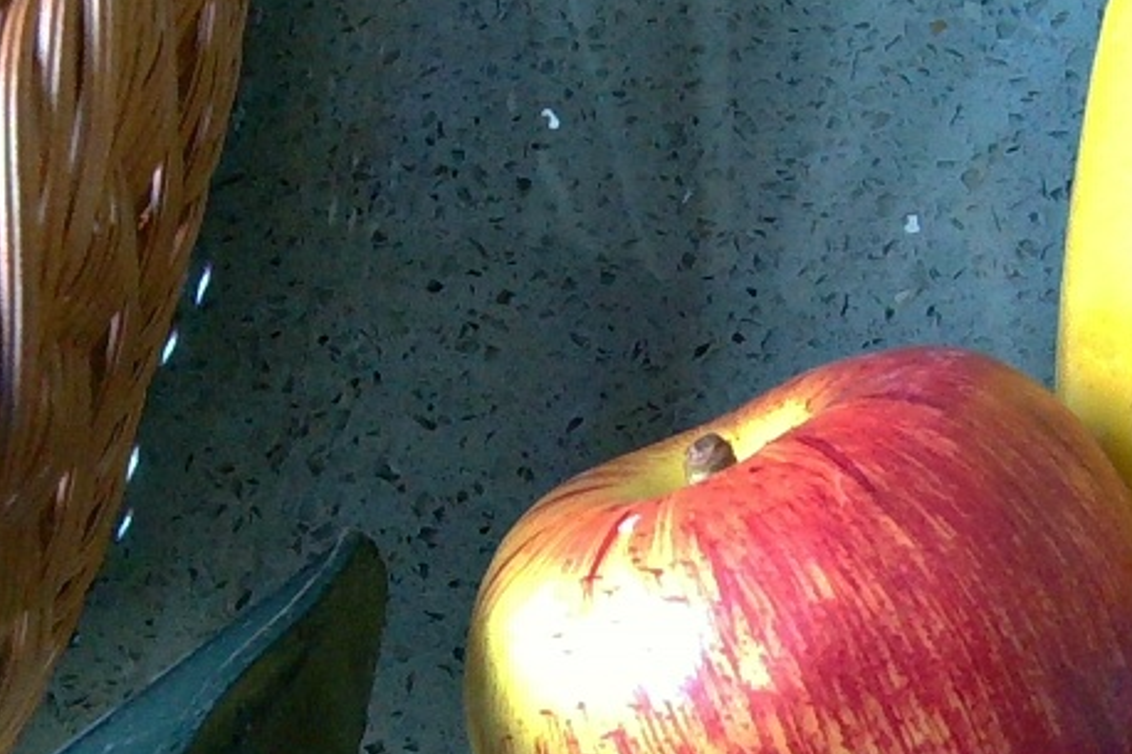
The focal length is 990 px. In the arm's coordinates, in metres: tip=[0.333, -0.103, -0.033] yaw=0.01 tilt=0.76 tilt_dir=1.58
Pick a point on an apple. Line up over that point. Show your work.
Apple: pixel (836, 648)
Spot straight below the gripper: (771, 569)
Error right in the image ≈ 0.003 m
Error up in the image ≈ -0.006 m
Image right, in the arm's axes = (cos(yaw), sin(yaw)) = (cos(0.01), sin(0.01)) = (1.000, 0.010)
Image up, in the arm's axes = (-sin(yaw), cos(yaw)) = (-0.010, 1.000)
Move = error right × image right + error up × image up = 0.003 × (1.000, 0.010) + (-0.006) × (-0.010, 1.000) = (0.003, -0.006) m
Target = tip + move = (0.333, -0.103) + (0.003, -0.006) = (0.336, -0.109) m
Length of the move = √(0.003² + (-0.006)²) = 0.007 m
Lined up to begin with (within 0.02 m)? 0.007 < 0.02, so yes
